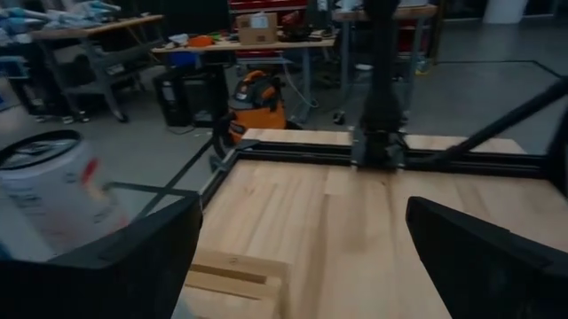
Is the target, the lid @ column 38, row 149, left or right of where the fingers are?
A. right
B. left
B. left
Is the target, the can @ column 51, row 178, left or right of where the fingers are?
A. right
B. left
B. left
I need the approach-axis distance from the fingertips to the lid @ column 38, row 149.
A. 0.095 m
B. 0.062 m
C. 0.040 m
A. 0.095 m
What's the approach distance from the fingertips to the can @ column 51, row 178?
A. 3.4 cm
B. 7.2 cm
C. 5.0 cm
B. 7.2 cm
